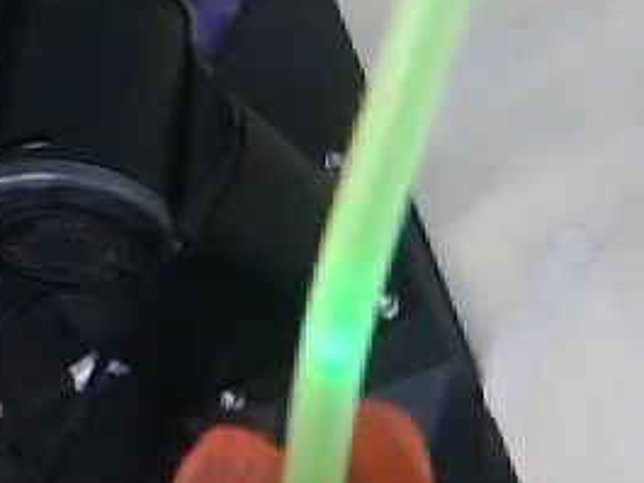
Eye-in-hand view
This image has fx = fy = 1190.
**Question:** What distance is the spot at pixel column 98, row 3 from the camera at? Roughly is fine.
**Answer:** That's 36cm.

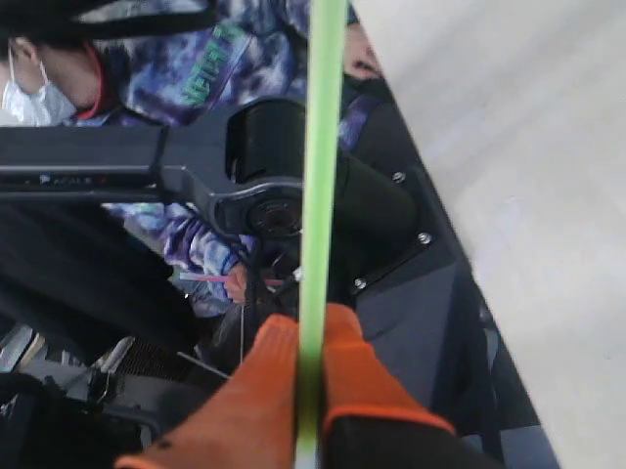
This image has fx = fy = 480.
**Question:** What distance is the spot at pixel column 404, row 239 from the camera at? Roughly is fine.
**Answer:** That's 39cm.

